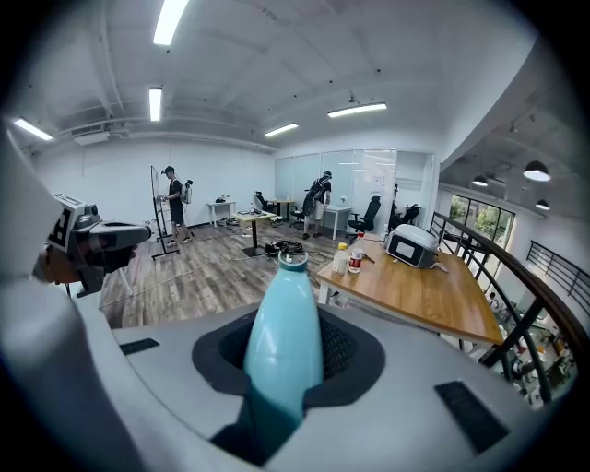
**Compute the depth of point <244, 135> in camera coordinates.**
around 4.143 m

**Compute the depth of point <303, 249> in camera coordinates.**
around 2.869 m

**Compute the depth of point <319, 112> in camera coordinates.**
around 3.550 m

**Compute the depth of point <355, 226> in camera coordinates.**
around 3.250 m

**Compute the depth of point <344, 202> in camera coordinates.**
around 3.829 m

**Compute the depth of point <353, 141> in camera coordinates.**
around 3.335 m

